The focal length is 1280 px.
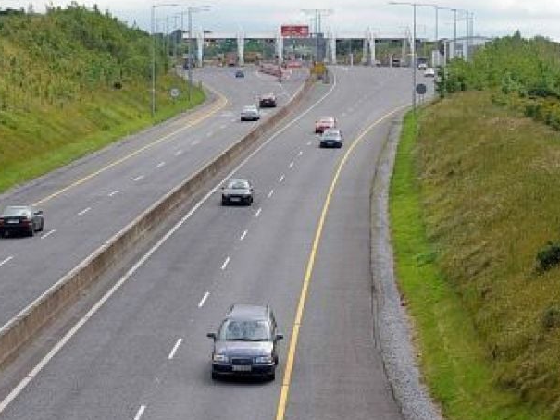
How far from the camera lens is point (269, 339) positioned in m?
34.4

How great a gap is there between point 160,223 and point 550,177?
18.8 m

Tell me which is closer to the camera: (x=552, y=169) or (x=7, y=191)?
(x=552, y=169)

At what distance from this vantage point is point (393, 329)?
132 feet

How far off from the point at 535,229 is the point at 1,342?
64.3 feet

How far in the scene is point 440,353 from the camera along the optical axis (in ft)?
119

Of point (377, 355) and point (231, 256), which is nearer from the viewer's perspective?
point (377, 355)

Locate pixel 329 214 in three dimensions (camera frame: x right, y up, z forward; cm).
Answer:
(247, -21, 6472)

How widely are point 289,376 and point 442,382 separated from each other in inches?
161

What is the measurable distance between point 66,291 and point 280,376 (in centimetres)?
1064

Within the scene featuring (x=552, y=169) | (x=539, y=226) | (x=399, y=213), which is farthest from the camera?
(x=399, y=213)

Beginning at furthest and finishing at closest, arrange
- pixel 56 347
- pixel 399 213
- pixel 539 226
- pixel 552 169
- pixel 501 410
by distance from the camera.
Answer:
pixel 399 213
pixel 552 169
pixel 539 226
pixel 56 347
pixel 501 410

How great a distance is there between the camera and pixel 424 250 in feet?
173

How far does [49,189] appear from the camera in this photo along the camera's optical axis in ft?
247

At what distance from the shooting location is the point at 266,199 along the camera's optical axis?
7006 centimetres

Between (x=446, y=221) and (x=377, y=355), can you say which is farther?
(x=446, y=221)

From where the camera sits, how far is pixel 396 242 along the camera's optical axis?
5578 centimetres

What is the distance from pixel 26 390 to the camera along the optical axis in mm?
32153

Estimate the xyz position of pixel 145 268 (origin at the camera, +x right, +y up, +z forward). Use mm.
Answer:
(-5216, -2284, 49872)

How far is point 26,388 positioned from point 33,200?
3924 cm

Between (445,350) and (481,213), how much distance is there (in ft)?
55.7

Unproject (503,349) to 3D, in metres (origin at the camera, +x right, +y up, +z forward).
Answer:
(5.81, -3.63, 33.51)

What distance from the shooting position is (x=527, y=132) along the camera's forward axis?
235 ft
